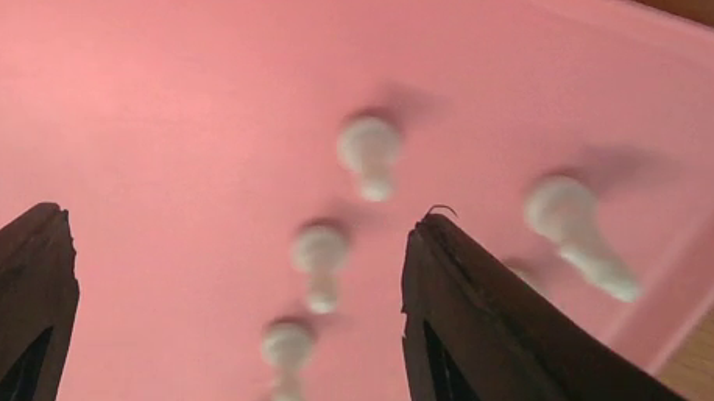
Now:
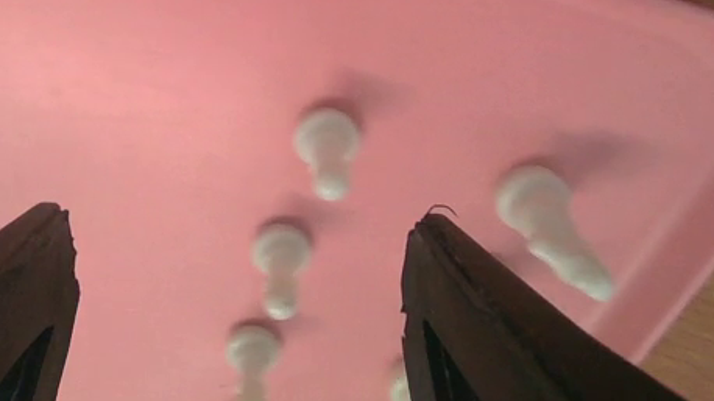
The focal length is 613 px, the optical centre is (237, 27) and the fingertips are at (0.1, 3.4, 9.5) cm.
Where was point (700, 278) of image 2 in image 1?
out of view
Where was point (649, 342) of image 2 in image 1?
[669, 346]
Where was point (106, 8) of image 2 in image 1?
[166, 19]
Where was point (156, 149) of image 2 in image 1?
[206, 151]
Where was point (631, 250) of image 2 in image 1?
[653, 258]
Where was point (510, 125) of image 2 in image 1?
[541, 137]
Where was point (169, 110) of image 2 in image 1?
[220, 115]
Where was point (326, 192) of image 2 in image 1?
[366, 196]
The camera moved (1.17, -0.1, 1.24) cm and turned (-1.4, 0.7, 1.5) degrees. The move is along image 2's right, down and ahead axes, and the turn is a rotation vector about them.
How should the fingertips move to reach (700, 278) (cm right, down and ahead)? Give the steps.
In image 1: out of view, so can't triangulate
Estimated depth ≈ 15.0 cm
Right of the camera ≈ 11.5 cm
Down from the camera ≈ 6.2 cm
Offset = (right, down, depth) - fingertips = (11.5, 6.2, 15.0) - (0.1, 3.4, 9.5) = (11.4, 2.8, 5.5) cm
Between the fingers? no
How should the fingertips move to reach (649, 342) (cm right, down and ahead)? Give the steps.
In image 1: (669, 346)
Lens distortion: small
Corrected for the turn = (669, 346) rotated by (1.4, -0.7, -1.5) degrees = (661, 314)
Shift in y = 314 - 342 = -28 px
Pixels from centre = 314 - 27 = 287 px
Depth = (focal length * move down - pixels from centre * move ahead) / shift = (613 * (-0.1) - 287 * 1.24) / (-28) = (-61.3 - 355.88) / (-28) = -417.18 / (-28) = 14.9 cm
Right of the camera ≈ 10.1 cm
Down from the camera ≈ 7.8 cm
Offset = (right, down, depth) - fingertips = (10.1, 7.8, 14.9) - (0.1, 3.4, 9.5) = (10.0, 4.4, 5.4) cm
Between the fingers? no
